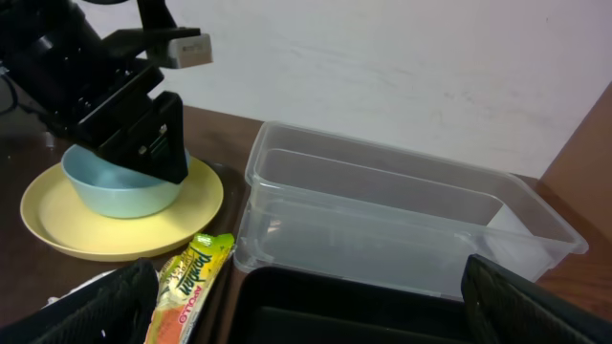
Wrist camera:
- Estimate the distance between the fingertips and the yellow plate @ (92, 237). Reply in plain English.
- Close to 27.1 centimetres.
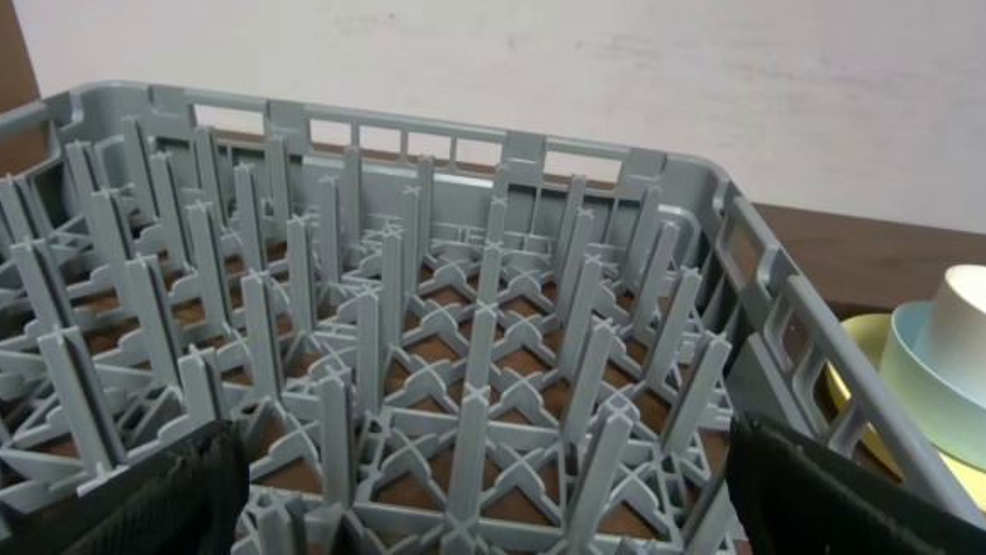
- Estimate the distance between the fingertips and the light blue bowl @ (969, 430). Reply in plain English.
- Close to 34.2 centimetres.
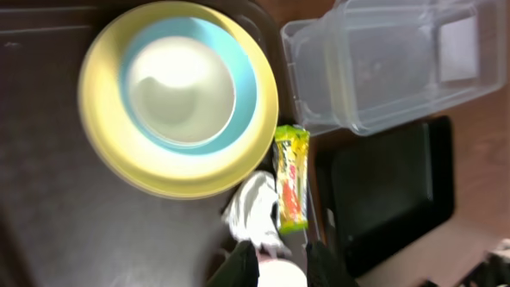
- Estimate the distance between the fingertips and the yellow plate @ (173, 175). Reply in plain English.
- Close to 21.4 centimetres.
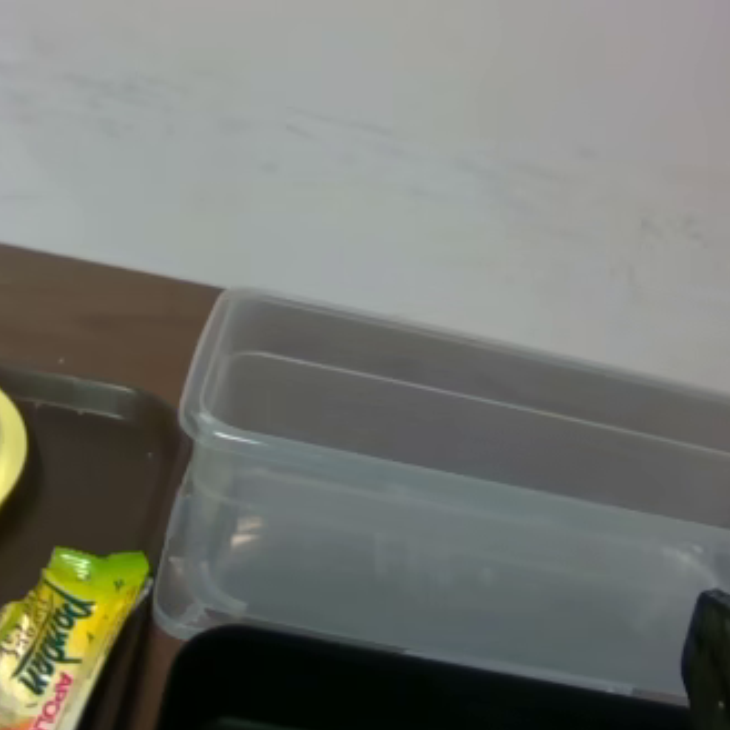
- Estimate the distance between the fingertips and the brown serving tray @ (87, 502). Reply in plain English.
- Close to 27.5 centimetres.
